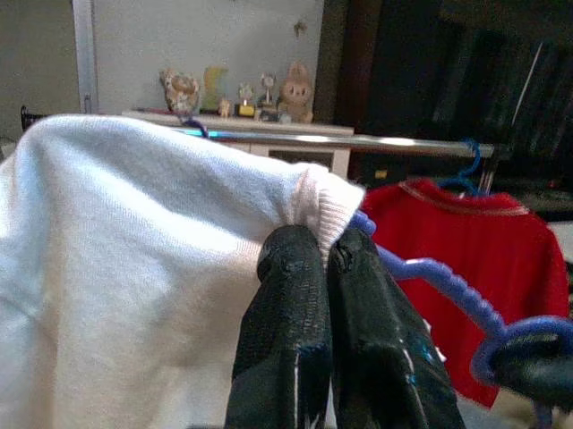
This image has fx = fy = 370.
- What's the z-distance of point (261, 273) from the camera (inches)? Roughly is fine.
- 3 in
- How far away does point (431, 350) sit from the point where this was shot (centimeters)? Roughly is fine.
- 6 cm
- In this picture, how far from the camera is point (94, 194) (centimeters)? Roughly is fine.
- 11 cm
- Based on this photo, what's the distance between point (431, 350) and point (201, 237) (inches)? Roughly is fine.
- 3 in
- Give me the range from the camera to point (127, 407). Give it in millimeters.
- 119 mm
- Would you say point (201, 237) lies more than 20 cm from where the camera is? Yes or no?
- no
